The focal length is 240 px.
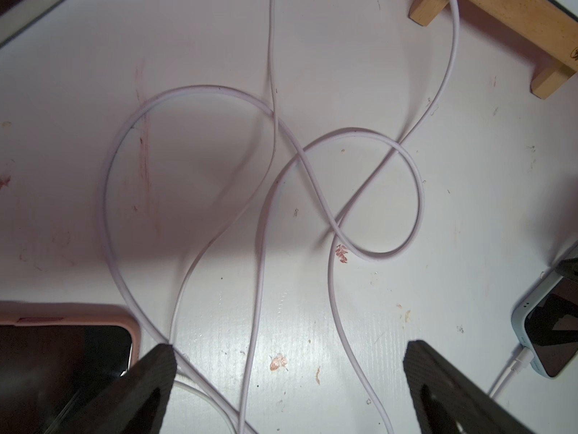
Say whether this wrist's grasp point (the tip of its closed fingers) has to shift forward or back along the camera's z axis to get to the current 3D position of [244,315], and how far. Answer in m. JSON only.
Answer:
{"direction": "forward", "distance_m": 0.084}

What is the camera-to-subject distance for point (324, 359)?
19.3 cm

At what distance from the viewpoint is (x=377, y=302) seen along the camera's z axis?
205 millimetres

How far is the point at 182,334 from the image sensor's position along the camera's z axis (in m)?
0.170

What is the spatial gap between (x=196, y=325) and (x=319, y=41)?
0.739ft

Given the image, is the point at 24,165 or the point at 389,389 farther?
the point at 389,389

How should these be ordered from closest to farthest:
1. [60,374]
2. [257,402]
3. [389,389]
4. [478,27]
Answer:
[60,374] < [257,402] < [389,389] < [478,27]

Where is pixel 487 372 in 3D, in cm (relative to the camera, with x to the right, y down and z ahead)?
(18.9, 13.9, 23.1)

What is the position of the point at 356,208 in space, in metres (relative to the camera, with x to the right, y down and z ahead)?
(0.056, -0.007, 0.202)

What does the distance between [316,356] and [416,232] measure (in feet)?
0.423

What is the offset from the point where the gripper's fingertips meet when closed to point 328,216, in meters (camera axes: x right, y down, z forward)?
(0.029, -0.050, 0.090)

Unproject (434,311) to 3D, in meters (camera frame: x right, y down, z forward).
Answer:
(0.131, 0.080, 0.218)

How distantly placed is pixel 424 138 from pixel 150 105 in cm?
22.5

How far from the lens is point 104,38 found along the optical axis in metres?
0.162

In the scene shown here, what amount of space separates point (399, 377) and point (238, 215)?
7.38 inches

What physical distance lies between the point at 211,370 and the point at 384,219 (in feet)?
0.568

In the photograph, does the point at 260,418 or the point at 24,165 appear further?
the point at 260,418

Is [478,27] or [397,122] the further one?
[478,27]

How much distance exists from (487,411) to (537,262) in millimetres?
280

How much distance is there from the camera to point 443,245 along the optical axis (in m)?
0.222

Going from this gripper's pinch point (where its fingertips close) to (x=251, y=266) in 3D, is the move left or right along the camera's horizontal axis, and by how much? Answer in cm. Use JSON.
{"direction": "left", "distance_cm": 2.9}

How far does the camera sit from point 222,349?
0.175m

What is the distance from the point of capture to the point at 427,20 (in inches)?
8.46

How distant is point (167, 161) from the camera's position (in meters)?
0.169

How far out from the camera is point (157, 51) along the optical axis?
0.169 metres

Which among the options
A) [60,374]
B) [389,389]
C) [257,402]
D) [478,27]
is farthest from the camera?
[478,27]

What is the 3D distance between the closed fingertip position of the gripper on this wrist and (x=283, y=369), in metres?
0.107
